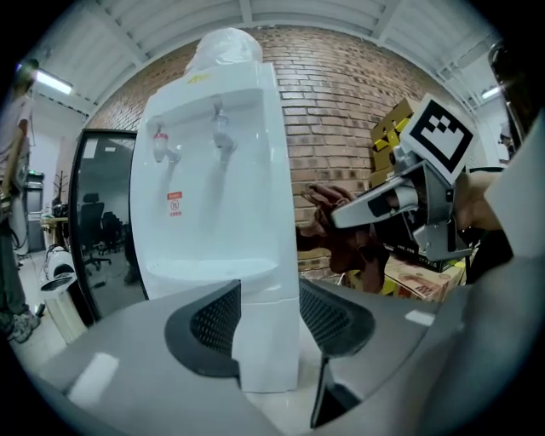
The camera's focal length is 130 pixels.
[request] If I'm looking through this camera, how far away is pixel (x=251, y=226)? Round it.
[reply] 20 centimetres
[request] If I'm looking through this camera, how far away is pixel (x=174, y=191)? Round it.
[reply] 20 centimetres
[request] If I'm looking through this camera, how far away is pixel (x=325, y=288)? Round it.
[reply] 7 centimetres
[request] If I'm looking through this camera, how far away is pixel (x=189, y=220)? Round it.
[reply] 20 centimetres
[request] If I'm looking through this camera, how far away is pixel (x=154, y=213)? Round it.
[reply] 19 centimetres
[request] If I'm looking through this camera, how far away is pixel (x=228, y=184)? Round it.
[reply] 20 centimetres
